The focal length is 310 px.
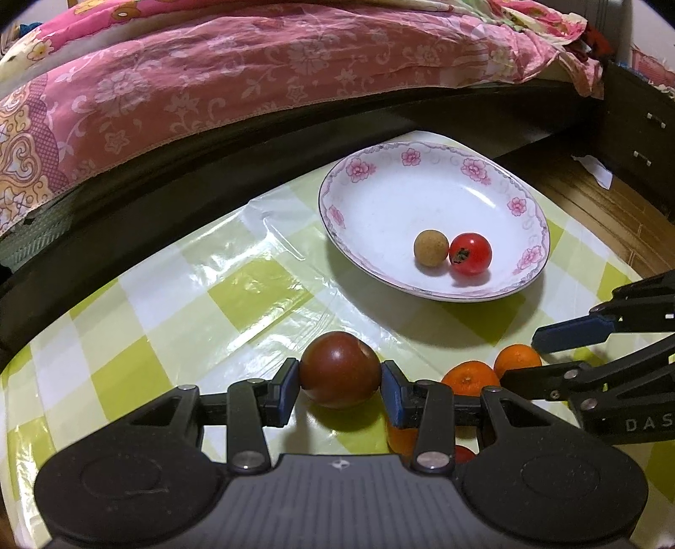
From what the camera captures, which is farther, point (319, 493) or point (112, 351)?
point (112, 351)

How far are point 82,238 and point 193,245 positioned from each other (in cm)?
10.0

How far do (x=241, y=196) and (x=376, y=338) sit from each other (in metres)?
0.175

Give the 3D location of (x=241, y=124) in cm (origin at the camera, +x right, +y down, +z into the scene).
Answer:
(-8.5, -14.4, 23.3)

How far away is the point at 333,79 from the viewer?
0.832 ft

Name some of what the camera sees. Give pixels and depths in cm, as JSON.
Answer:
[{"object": "checked green-and-white tablecloth", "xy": [177, 321], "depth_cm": 19.6}, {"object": "pink floral bedcover", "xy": [211, 85], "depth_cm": 19.0}, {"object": "dark brown-red tomato", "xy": [340, 375], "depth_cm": 13.6}]

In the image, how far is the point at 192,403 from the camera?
0.271 feet

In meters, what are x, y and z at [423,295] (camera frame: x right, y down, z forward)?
(0.047, 0.002, 0.174)

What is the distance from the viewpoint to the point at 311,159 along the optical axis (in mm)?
287

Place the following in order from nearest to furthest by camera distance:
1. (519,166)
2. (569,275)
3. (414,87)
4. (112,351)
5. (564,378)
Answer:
(564,378), (112,351), (569,275), (414,87), (519,166)

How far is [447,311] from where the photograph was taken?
0.204m

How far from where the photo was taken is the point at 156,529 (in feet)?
0.114

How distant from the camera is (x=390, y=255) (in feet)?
0.734

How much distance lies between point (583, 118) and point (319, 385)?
52.95 inches

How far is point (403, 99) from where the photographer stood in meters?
0.311

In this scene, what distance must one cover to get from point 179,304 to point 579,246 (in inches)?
13.90

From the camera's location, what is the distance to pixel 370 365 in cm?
14.2

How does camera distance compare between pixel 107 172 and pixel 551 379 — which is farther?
pixel 107 172
